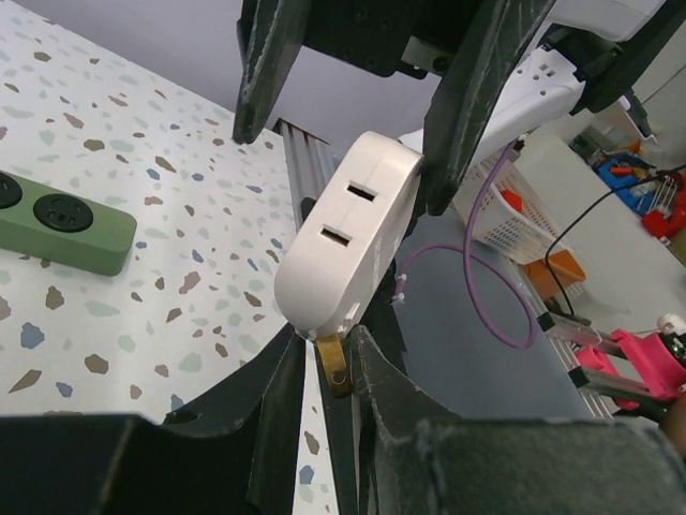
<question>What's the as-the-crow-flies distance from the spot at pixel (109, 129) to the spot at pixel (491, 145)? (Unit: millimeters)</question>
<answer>396 millimeters.</answer>
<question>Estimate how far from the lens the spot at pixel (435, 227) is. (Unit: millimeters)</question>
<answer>766 millimeters.</answer>
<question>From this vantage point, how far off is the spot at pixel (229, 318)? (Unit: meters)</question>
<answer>0.365 meters.</answer>
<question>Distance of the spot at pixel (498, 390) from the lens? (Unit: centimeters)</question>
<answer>55.0 centimeters.</answer>
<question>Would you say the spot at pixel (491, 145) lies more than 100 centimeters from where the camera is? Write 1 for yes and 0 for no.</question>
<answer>0</answer>
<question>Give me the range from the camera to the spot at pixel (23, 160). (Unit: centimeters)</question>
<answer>34.3 centimeters.</answer>
